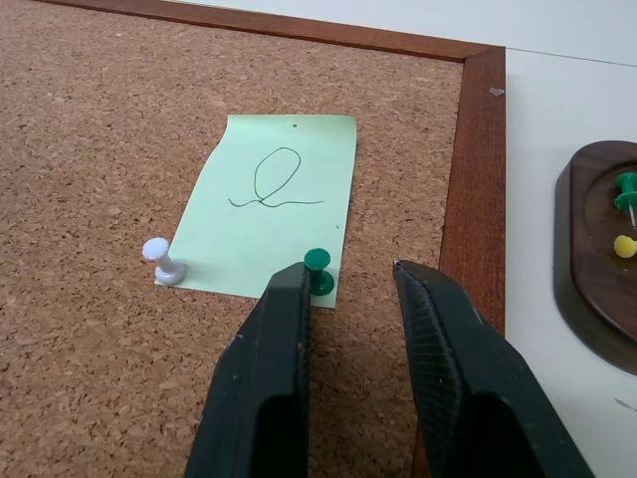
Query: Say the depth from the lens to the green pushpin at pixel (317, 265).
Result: The picture puts the green pushpin at pixel (317, 265) at a depth of 9.6 centimeters.
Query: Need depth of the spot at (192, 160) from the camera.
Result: Looking through the camera, the spot at (192, 160) is about 13.8 centimeters away.
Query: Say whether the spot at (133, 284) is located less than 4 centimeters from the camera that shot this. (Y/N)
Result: N.
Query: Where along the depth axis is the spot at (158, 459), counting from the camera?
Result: The spot at (158, 459) sits 8.1 centimeters from the camera.
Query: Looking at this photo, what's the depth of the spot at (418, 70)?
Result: In this image, the depth of the spot at (418, 70) is roughly 17.6 centimeters.
